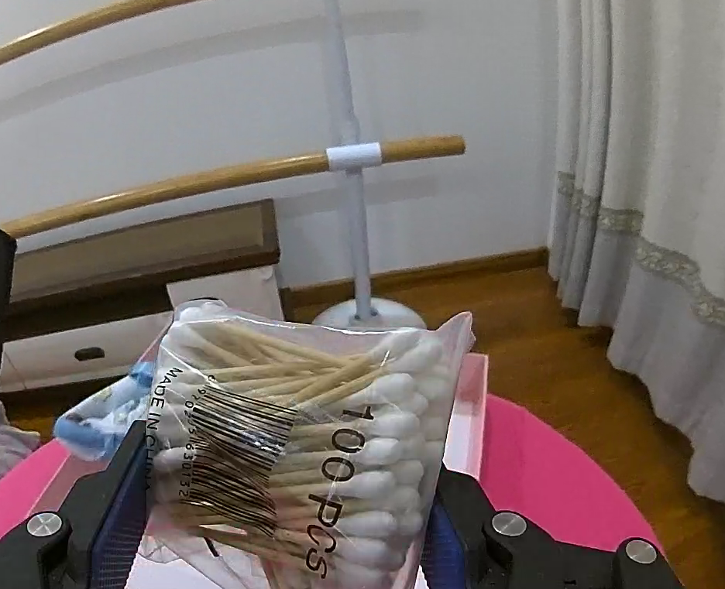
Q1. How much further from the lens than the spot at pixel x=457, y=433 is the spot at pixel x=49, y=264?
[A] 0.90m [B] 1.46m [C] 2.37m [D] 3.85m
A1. A

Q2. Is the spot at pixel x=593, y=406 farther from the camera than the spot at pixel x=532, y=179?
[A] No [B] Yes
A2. A

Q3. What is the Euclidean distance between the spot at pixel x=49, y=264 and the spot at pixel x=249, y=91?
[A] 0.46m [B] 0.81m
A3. B

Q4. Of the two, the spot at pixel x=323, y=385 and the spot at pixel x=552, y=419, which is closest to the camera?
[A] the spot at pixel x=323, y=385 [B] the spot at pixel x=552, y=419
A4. A

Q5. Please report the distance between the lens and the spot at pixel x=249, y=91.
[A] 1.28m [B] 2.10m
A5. A

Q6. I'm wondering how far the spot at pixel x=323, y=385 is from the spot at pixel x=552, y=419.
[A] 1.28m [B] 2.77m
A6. A

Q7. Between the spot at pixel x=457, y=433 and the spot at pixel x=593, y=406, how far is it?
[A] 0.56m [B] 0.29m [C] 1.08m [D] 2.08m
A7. C

